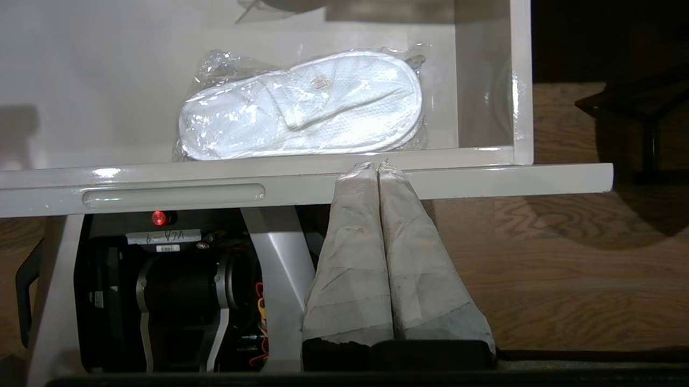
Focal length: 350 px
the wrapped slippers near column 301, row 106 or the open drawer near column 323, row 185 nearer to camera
The open drawer
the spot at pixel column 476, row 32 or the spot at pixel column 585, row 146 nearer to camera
The spot at pixel column 476, row 32
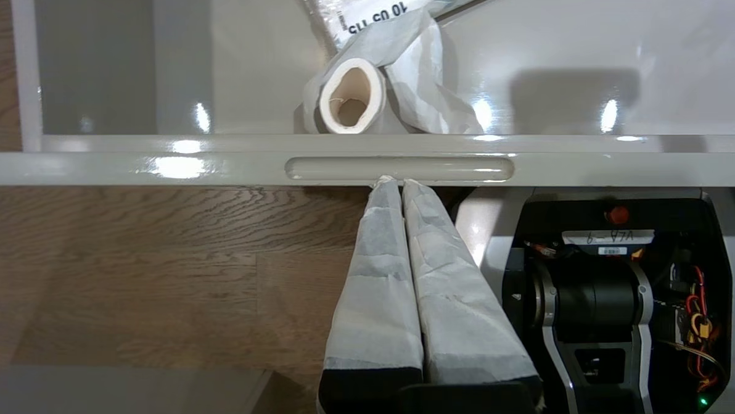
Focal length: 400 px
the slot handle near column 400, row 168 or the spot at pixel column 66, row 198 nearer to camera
The slot handle near column 400, row 168
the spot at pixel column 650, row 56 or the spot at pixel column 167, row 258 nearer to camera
The spot at pixel column 650, row 56
